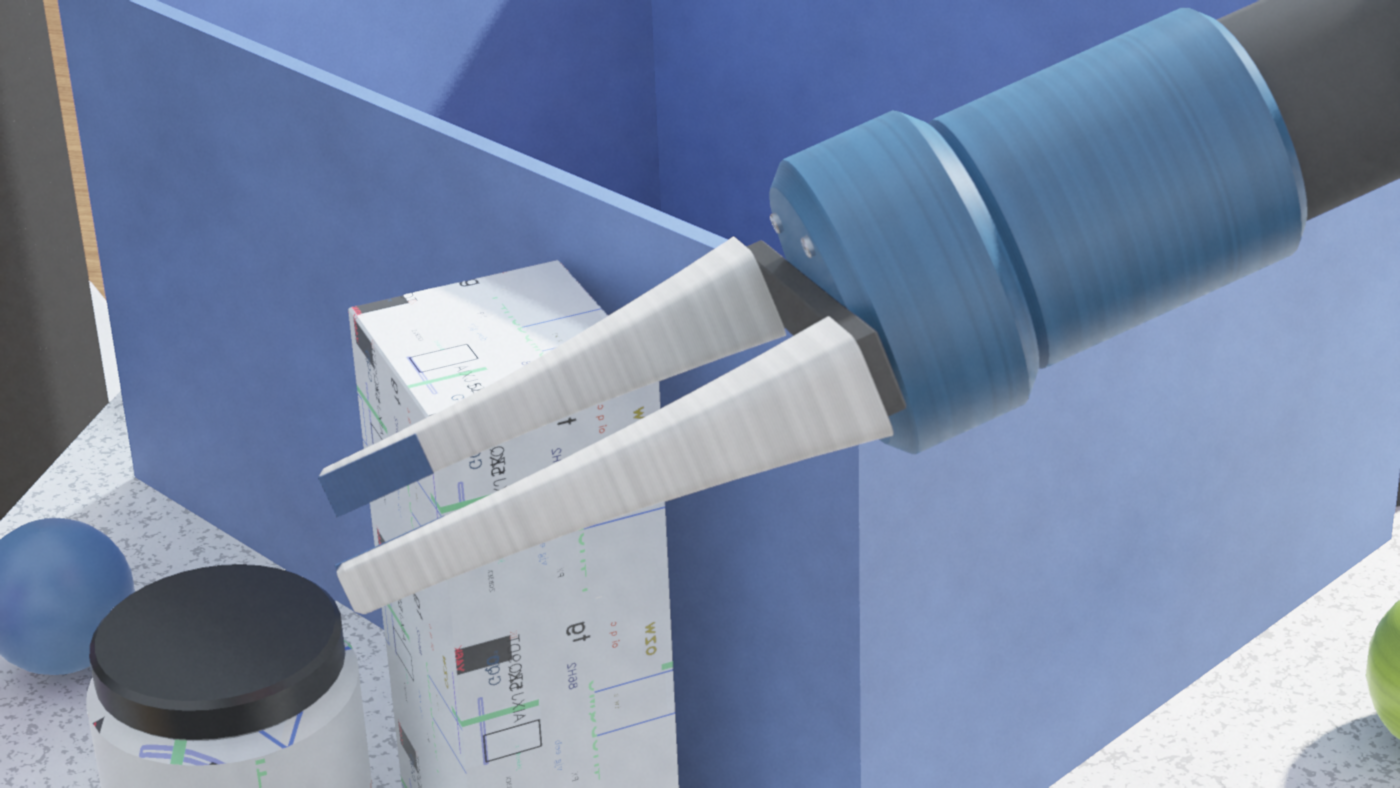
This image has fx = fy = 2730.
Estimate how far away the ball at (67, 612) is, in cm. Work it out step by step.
True size ≈ 5.5 cm
Opposite edges: (67, 519), (67, 673)
Size in the image = 673 − 519 = 154 px
Distance from the camera = focal length × true size ÷ size in the image = 2730 × 5.5 ÷ 154 = 97.5 cm
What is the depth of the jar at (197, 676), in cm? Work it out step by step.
True size ≈ 8.2 cm
Opposite edges: (92, 676), (358, 676)
Size in the image = 358 − 92 = 266 px
Distance from the camera = focal length × true size ÷ size in the image = 2730 × 8.2 ÷ 266 = 84.2 cm
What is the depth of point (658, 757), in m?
0.846
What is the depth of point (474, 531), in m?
0.581
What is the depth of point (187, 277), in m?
1.017
